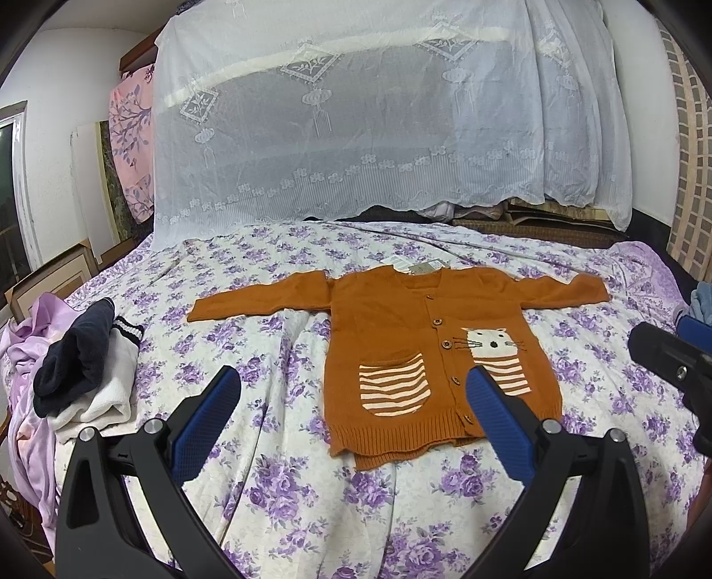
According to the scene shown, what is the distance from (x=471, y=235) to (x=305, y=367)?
535mm

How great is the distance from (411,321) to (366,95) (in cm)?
71.2

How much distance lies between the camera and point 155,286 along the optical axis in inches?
22.63

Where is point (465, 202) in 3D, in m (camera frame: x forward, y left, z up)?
(0.762, -0.348, 0.277)

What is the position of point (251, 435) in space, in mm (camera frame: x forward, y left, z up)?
(243, 105, -148)

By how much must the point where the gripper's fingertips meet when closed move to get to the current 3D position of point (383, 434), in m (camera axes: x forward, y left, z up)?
(0.110, -0.031, -0.104)

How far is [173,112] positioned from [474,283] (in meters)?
1.199

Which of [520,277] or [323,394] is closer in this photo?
[323,394]

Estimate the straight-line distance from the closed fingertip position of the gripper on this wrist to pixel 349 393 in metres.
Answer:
0.185

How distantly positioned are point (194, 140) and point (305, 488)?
1.107 metres

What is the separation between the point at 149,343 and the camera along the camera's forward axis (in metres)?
0.388

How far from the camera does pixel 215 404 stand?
8.5cm

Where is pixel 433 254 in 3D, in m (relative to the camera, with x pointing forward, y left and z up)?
(0.622, -0.189, 0.091)

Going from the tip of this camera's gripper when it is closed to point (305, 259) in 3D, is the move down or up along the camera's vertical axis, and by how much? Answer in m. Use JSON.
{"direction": "up", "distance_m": 0.109}

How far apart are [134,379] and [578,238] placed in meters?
1.190

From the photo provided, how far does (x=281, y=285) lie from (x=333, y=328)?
160mm

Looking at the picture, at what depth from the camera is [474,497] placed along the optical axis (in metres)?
0.168

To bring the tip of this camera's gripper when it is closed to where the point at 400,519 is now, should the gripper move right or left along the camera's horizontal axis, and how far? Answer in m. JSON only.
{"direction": "right", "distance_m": 0.040}

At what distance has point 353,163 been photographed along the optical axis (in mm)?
805

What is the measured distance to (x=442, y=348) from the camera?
1.065 ft

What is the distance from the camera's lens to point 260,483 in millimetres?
199

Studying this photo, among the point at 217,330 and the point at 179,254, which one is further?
the point at 179,254

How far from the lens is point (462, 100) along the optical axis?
0.619 meters

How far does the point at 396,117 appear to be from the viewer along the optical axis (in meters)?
0.707

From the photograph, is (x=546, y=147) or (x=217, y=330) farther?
(x=546, y=147)

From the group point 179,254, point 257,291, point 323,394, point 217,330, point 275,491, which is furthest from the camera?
point 179,254

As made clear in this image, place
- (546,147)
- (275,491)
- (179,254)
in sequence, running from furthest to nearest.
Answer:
(179,254)
(546,147)
(275,491)
